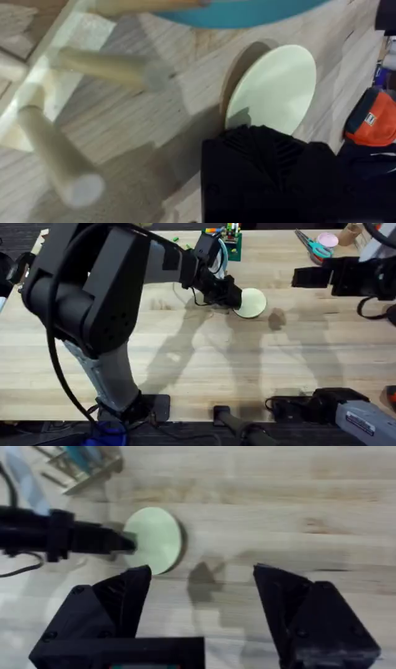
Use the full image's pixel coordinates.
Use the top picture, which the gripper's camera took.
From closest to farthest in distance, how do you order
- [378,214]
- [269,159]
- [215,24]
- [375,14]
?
[215,24] → [378,214] → [269,159] → [375,14]

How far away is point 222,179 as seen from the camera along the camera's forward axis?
0.435ft

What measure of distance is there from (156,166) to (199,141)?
0.136 ft

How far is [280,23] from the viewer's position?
0.712 feet

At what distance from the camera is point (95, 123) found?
0.114 meters

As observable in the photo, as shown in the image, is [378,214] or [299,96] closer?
[378,214]

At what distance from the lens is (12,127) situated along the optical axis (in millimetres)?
80

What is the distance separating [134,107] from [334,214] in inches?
4.36

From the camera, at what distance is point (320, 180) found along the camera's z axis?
130mm

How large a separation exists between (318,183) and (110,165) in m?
0.118

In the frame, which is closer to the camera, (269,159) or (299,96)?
(269,159)

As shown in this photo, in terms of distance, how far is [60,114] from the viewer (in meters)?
0.102

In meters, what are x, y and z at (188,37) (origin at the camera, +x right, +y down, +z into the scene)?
(-0.005, -0.048, 0.142)

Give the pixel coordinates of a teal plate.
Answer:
[248,12]

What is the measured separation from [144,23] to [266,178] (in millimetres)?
110

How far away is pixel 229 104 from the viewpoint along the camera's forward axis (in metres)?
0.181

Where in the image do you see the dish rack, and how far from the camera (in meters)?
(37, 98), 0.082 meters

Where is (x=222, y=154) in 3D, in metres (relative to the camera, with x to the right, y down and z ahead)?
(0.017, 0.027, 0.149)

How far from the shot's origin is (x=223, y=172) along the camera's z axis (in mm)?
136
